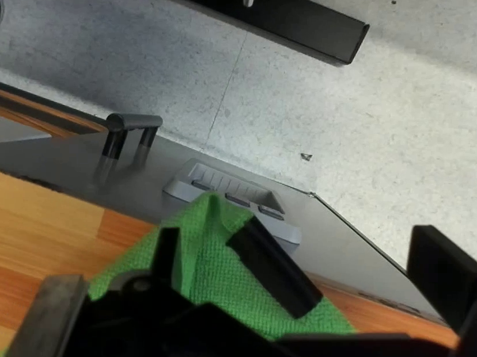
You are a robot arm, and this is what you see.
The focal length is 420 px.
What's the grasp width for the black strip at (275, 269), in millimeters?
The breadth of the black strip at (275, 269) is about 18mm.
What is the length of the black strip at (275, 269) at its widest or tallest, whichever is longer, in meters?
The longest visible dimension of the black strip at (275, 269) is 0.049m.
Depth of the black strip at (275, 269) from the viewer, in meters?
Seen from the camera, the black strip at (275, 269) lies at a depth of 0.192m.
